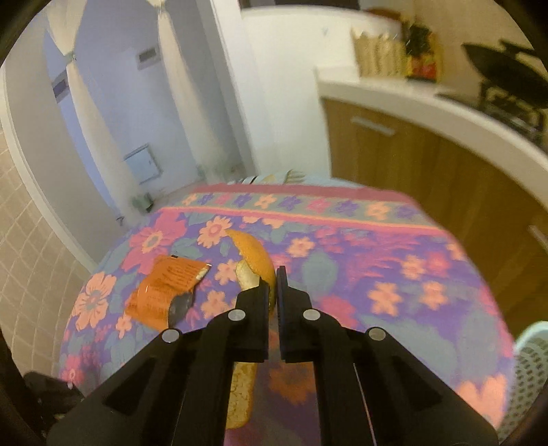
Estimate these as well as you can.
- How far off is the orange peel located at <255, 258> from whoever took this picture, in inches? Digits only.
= 4
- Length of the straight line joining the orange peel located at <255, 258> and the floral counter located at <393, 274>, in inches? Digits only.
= 5
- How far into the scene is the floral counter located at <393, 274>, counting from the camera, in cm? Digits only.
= 17
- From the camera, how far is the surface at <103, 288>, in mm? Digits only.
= 245
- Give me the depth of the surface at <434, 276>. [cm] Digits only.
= 15
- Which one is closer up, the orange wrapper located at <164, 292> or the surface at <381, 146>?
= orange wrapper located at <164, 292>
